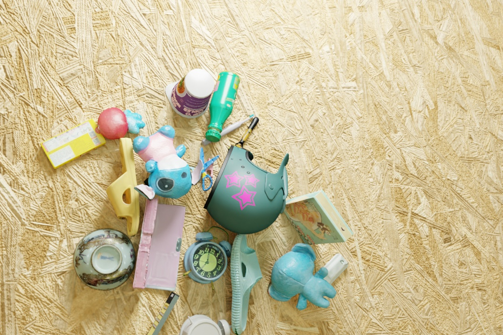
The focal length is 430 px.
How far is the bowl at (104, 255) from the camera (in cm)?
106.5
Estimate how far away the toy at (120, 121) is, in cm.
116.1
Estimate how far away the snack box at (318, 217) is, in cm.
118.0
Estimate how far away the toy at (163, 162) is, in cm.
110.9
